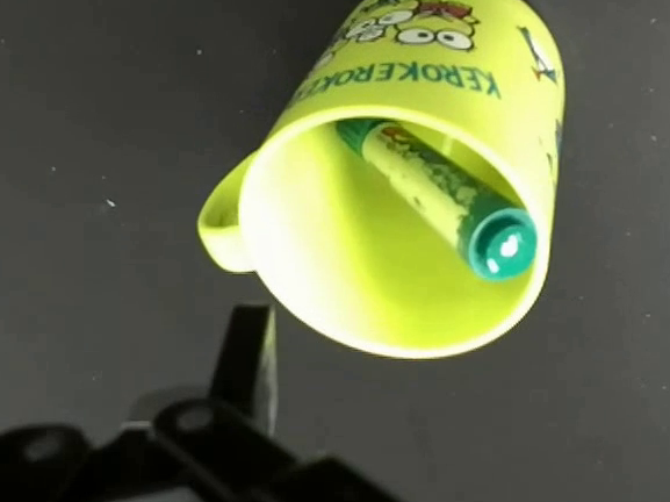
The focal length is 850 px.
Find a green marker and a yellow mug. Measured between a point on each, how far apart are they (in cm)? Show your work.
Green marker: pixel (485, 227), depth ≈ 21.2 cm
Yellow mug: pixel (439, 61), depth ≈ 23.1 cm
Difference in the image plane ≈ 4.6 cm
Depth difference = 23.1 - 21.2 = 1.9 cm
Straight-line distance = √(difference in the image plane² + depth difference²) = √(4.6² + 1.9²) = 5.0 cm
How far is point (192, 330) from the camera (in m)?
0.428
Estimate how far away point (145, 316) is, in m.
0.432
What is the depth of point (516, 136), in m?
0.222
